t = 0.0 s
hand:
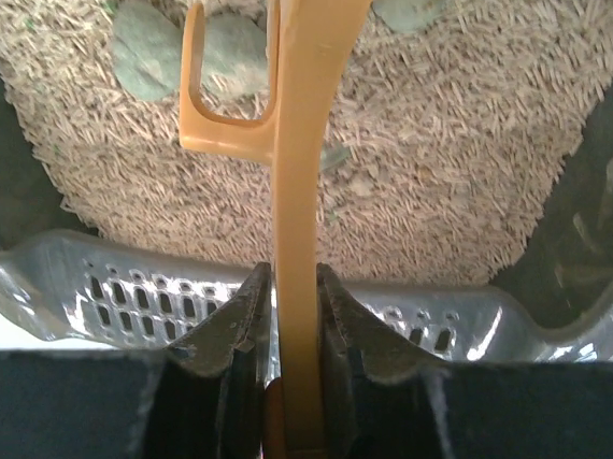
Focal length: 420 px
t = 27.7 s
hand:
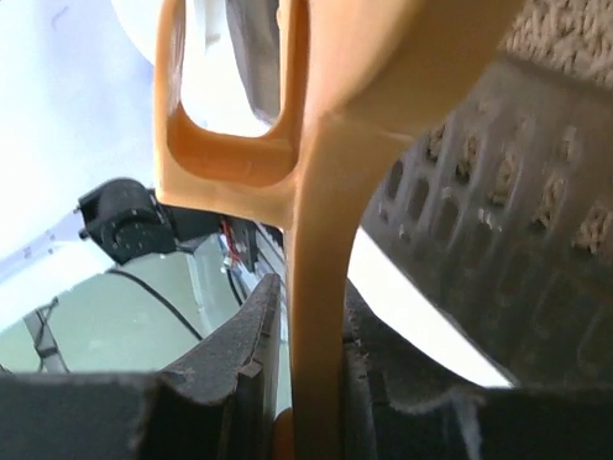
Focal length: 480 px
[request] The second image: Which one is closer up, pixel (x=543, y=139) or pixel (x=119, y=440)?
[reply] pixel (x=119, y=440)
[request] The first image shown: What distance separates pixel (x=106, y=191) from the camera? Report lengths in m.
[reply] 0.192 m
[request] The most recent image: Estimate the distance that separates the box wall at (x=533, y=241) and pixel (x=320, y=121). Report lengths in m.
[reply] 0.050 m
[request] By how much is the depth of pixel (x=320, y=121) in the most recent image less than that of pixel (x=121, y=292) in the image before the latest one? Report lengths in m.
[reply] 0.105 m
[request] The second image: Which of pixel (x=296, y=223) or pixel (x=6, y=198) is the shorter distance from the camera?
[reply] pixel (x=296, y=223)
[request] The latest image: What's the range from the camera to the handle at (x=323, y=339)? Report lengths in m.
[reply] 0.085 m
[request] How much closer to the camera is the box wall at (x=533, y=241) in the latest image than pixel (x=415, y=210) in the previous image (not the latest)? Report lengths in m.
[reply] 0.099 m
